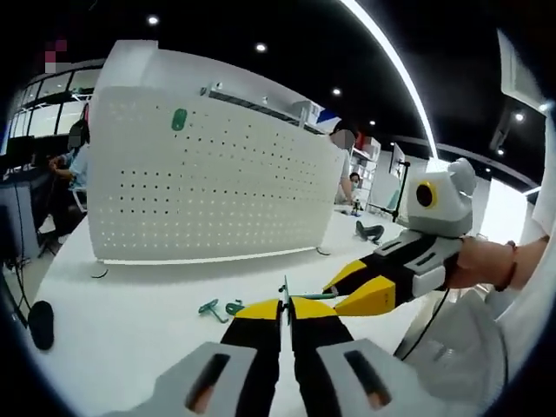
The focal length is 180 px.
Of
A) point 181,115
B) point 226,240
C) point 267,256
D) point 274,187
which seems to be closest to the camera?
point 181,115

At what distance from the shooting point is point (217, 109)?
31.8cm

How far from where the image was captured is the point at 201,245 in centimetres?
40.0

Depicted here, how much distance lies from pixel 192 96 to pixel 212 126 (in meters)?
0.079

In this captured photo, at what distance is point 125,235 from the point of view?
280 mm

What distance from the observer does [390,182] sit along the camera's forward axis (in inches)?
180.49

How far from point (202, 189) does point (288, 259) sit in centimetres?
32.0

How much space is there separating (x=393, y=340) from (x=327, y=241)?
21.10 inches

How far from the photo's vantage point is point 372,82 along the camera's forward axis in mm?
2428

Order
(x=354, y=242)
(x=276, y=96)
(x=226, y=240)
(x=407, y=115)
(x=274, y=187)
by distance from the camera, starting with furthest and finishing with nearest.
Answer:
(x=407, y=115)
(x=276, y=96)
(x=354, y=242)
(x=274, y=187)
(x=226, y=240)

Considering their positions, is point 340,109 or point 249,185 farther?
point 340,109

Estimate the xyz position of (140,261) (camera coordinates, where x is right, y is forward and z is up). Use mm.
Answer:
(-327, 321, -112)

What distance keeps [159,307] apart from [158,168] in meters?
0.256

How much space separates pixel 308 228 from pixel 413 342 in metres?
0.470

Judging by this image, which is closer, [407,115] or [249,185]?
[249,185]

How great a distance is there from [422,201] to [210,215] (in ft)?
1.277

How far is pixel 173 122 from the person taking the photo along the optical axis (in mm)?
275

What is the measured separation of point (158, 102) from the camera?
241 mm

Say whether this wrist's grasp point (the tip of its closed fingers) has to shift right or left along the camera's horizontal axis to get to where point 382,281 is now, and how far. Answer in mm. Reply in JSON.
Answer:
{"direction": "right", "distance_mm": 80}

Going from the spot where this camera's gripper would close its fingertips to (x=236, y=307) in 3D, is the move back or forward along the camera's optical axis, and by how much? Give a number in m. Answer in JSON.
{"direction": "forward", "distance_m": 0.155}

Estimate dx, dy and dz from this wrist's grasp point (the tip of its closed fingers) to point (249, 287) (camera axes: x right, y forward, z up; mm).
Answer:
(-67, 247, -111)

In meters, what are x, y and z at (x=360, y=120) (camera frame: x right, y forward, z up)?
(2.155, 4.227, 2.512)

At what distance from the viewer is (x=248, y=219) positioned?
0.455 metres

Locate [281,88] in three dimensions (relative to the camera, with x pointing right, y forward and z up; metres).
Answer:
(0.000, 2.841, 2.299)

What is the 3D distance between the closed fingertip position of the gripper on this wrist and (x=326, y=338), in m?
0.068

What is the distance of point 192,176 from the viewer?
340mm

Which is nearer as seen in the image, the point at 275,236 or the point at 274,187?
the point at 274,187
